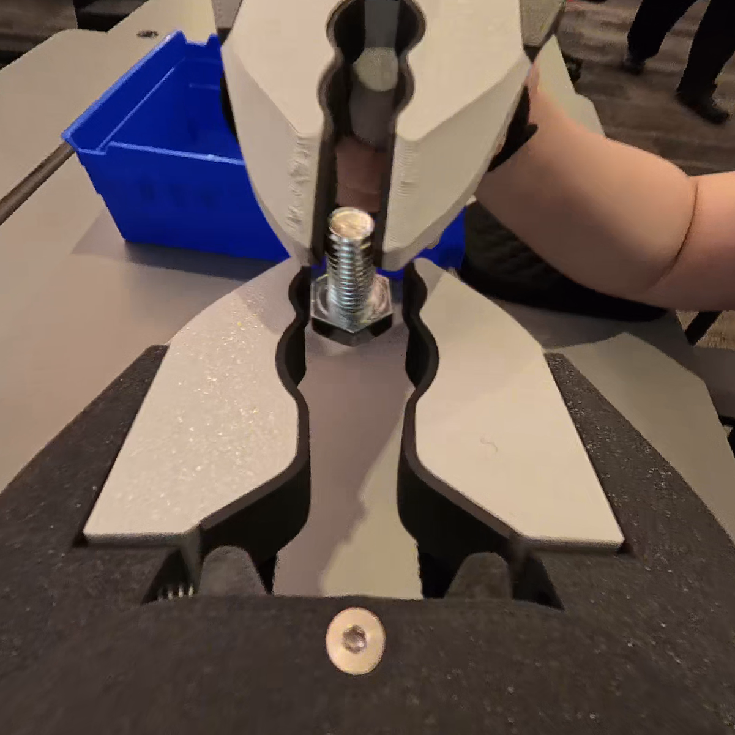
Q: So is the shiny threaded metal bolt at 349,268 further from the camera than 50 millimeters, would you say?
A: yes
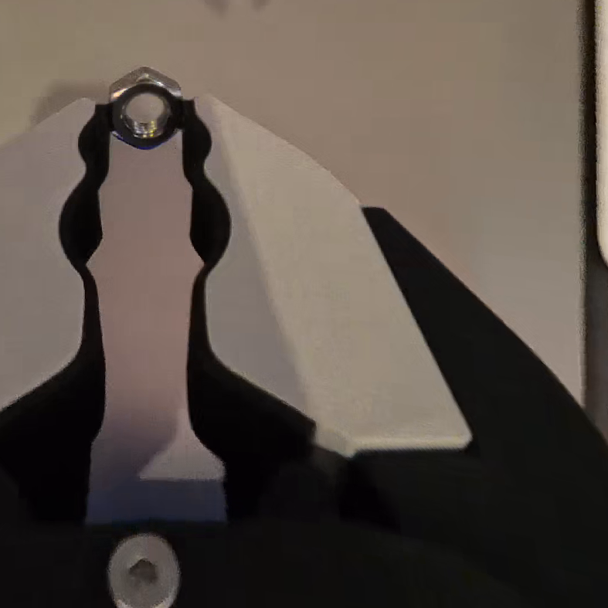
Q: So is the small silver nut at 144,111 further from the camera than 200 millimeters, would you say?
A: no
